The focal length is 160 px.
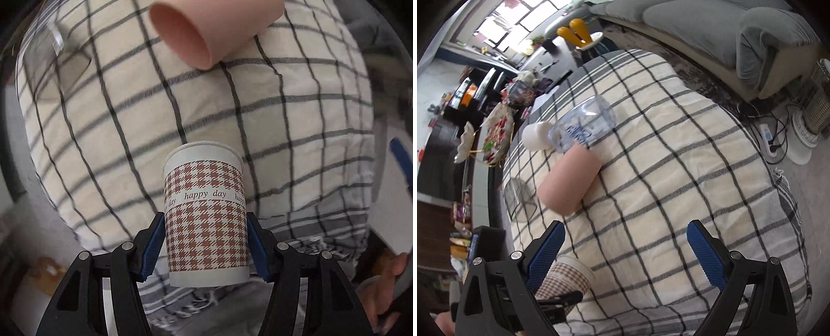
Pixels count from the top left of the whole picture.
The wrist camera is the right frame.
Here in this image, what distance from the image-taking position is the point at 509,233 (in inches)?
46.66

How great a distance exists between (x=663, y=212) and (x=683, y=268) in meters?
0.09

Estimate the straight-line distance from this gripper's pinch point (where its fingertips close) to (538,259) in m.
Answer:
0.08

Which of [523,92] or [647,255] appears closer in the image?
[647,255]

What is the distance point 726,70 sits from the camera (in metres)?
0.44

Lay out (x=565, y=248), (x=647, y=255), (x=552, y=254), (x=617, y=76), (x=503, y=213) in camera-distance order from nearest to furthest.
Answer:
(x=552, y=254)
(x=647, y=255)
(x=565, y=248)
(x=617, y=76)
(x=503, y=213)

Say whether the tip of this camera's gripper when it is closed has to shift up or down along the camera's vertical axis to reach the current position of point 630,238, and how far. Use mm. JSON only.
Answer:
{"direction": "down", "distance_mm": 53}

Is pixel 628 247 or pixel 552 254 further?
pixel 628 247

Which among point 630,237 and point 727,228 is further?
point 630,237

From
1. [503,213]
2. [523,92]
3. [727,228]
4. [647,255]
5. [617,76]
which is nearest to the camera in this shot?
[727,228]

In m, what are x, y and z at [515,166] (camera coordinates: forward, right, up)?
(0.404, -0.337, 0.037)

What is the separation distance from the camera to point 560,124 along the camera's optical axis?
0.25m

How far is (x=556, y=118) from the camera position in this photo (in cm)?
36.2

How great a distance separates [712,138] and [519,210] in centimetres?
46.3

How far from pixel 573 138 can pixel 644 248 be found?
0.670 ft

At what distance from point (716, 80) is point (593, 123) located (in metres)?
0.90

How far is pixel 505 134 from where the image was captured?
508 mm

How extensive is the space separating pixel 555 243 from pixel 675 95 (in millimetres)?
277

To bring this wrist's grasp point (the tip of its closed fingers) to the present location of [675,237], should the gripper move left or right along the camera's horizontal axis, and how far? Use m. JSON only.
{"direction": "right", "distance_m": 0.067}

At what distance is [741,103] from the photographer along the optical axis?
1.995 feet

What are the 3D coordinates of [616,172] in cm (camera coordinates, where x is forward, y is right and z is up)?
(26.0, -1.5, 1.0)

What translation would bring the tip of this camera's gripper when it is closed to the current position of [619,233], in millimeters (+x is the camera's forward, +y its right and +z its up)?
(104, -10, -49)

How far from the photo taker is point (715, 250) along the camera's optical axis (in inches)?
2.82

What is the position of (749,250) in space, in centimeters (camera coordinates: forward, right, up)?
(15.2, 17.0, -9.9)

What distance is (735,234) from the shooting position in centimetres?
16.7

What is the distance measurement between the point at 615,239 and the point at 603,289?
0.10 metres

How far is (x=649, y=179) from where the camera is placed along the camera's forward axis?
9.20 inches
